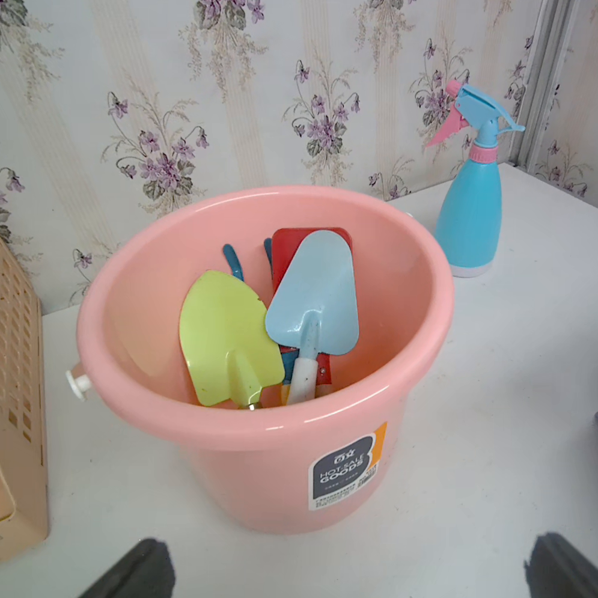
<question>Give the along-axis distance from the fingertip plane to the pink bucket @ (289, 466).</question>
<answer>approx. 101 mm</answer>
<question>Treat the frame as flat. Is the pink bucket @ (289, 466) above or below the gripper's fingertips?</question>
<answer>above</answer>
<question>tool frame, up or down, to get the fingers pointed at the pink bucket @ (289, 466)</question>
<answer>down</answer>
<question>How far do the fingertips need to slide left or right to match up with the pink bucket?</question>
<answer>34 mm left</answer>
